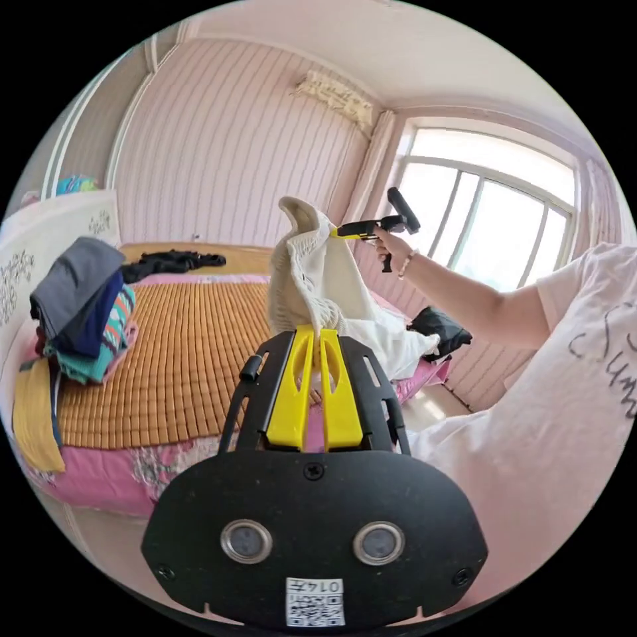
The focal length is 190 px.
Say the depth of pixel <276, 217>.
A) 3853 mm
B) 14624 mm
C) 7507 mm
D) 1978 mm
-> D
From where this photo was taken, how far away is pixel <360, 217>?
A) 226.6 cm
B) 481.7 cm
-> A
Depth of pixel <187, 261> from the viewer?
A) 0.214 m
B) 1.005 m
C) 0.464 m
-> B
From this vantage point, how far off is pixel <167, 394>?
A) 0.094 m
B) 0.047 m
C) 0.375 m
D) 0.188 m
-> C
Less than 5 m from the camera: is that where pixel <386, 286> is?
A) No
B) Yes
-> B
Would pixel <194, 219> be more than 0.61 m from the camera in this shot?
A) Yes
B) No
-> A
